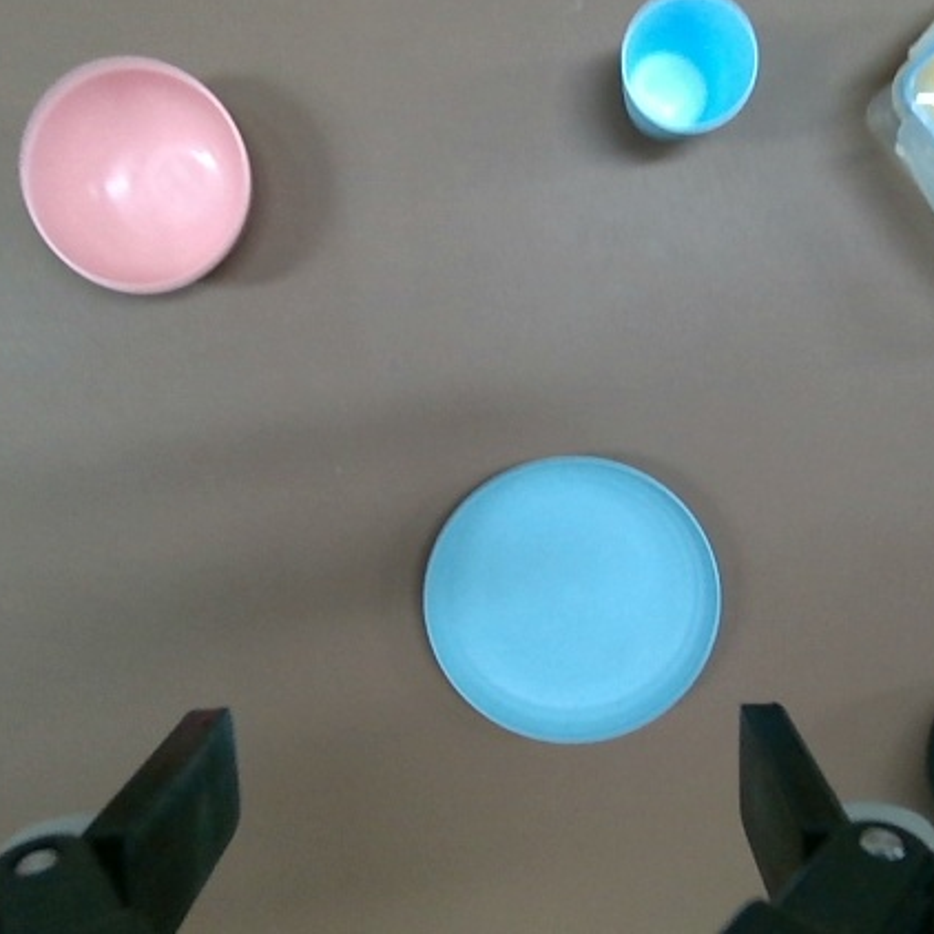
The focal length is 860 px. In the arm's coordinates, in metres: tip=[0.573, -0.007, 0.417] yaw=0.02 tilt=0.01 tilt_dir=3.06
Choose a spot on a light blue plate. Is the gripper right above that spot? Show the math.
Light blue plate: at (574, 574)
Going straight down, the gripper lands at: (534, 423)
Offset right in the picture: about 0.027 m
Offset up in the picture: about -0.106 m
Picture right, in the arm's axes = (cos(yaw), sin(yaw)) = (cos(0.02), sin(0.02)) = (1.000, 0.020)
Picture up, in the arm's axes = (-sin(yaw), cos(yaw)) = (-0.020, 1.000)
Move = offset right * picture right + offset up * picture up = 0.027 * (1.000, 0.020) + (-0.106) * (-0.020, 1.000) = (0.029, -0.105) m
Goal = tip + move = (0.573, -0.007) + (0.029, -0.105) = (0.602, -0.112) m
Distance to move = sqrt(0.029^2 + (-0.105)^2) = 0.109 m
Lined up (within 0.02 m)? 0.109 >= 0.02, so no
